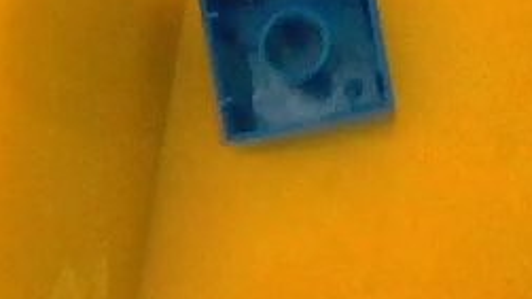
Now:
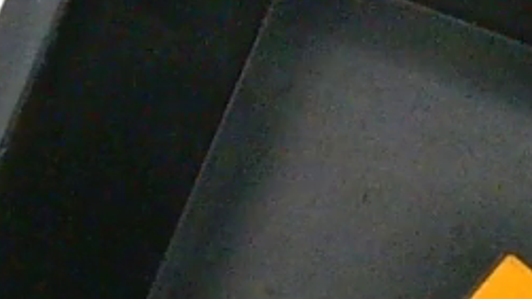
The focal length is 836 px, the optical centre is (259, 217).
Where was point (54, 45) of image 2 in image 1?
moved
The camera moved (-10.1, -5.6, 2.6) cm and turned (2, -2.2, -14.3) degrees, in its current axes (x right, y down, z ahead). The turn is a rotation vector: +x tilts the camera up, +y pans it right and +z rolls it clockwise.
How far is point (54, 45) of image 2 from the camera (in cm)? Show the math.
Match in image 1: it moved, so can't triangulate
Depth ≈ 11.5 cm
